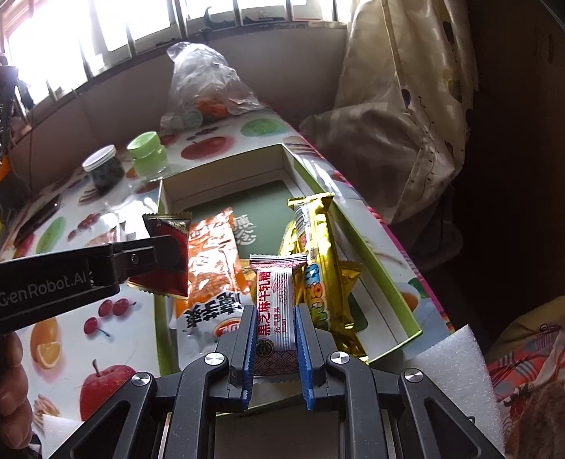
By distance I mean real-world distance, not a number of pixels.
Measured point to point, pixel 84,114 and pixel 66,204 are 0.30m apart.
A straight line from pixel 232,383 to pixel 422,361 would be 0.12m long.
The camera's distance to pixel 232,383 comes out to 0.07m.
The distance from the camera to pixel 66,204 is 0.34m.
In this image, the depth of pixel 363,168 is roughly 0.54m.
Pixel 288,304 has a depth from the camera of 0.12m.
